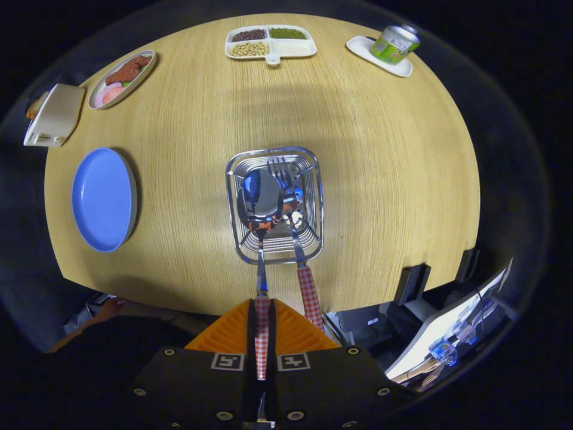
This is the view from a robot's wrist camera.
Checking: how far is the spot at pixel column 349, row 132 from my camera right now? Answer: 0.232 m
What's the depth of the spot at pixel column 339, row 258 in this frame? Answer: 0.263 m
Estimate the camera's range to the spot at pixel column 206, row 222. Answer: 0.251 m
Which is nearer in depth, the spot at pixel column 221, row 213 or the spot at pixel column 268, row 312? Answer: the spot at pixel column 268, row 312
